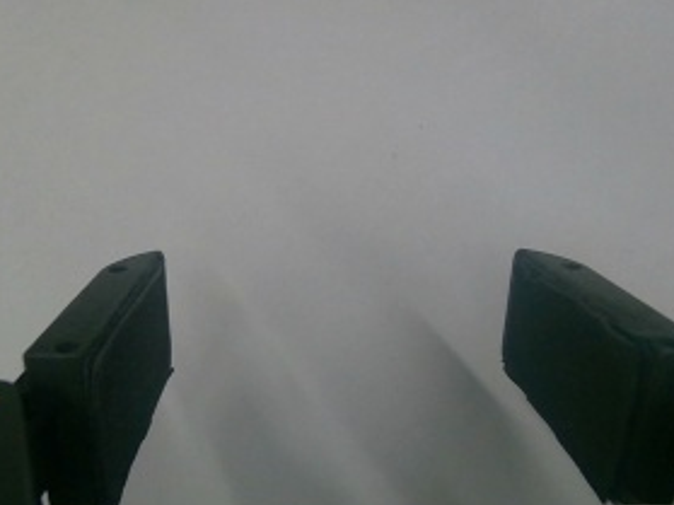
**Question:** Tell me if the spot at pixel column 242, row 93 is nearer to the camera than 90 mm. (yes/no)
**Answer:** No.

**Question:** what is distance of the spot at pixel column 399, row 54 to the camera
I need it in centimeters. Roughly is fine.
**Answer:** Roughly 17 cm.

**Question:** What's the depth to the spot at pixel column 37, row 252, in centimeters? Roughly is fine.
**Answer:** 14 cm, roughly.

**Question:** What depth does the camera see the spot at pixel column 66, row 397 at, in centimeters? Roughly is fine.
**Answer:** 6 cm from the camera.

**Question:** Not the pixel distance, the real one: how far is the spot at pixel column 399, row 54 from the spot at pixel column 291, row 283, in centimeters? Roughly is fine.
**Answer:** It's about 9 cm.

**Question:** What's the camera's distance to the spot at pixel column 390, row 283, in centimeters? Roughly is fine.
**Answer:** Around 13 cm.

